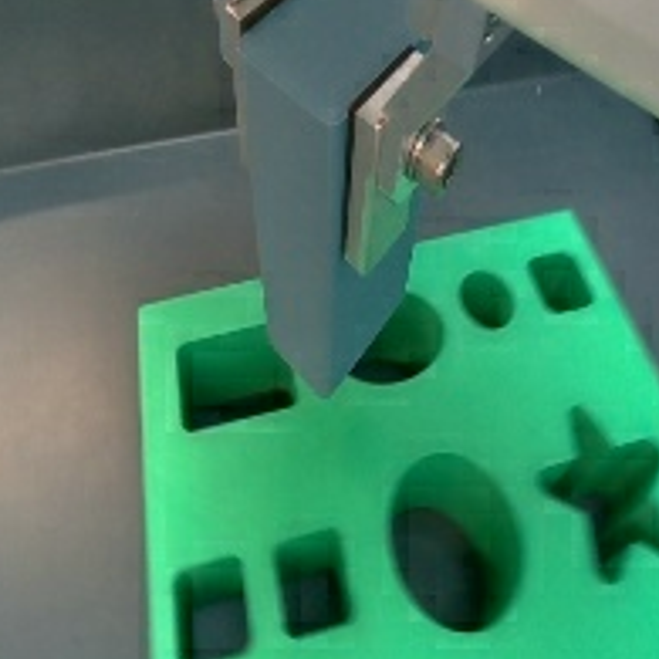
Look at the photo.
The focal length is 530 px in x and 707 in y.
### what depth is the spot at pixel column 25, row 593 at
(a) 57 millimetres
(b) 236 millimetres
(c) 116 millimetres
b

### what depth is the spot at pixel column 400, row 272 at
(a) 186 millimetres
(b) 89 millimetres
a

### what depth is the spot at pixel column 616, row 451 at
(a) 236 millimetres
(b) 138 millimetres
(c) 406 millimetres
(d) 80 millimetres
a

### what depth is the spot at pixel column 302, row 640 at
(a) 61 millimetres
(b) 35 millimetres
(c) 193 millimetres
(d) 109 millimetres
c

